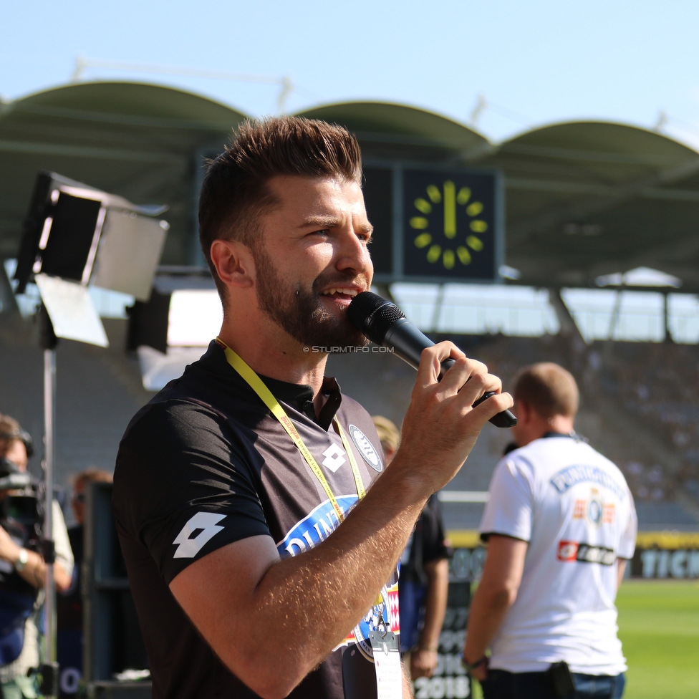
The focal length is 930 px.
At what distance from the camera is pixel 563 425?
13.4 ft

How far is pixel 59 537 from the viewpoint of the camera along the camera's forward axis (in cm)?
481

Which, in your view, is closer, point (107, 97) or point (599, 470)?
point (599, 470)

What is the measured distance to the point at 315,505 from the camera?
177 cm

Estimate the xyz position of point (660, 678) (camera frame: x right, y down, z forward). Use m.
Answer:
(3.27, 3.46, 9.83)

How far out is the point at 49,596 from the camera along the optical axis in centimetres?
419

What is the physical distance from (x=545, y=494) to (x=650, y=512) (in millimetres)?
23692

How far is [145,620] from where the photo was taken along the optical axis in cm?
174

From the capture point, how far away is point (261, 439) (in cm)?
179

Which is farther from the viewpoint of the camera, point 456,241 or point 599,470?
point 456,241

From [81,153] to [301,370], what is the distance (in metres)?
19.0

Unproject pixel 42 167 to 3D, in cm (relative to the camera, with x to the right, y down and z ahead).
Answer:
(-681, -404, 2072)

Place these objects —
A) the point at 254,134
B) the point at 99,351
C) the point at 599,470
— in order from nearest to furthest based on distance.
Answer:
the point at 254,134 < the point at 599,470 < the point at 99,351

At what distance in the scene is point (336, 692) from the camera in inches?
66.0

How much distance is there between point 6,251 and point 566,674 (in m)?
26.8

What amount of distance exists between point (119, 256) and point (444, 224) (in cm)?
1275

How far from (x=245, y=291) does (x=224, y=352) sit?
0.13 metres

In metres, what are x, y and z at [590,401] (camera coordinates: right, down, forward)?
(7.55, 1.63, 29.28)

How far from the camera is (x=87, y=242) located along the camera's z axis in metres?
4.68

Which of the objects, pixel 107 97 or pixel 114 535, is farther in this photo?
pixel 107 97

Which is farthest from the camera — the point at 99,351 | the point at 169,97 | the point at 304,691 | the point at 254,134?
the point at 99,351

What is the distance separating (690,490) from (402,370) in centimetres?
924

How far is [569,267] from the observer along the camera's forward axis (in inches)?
1222
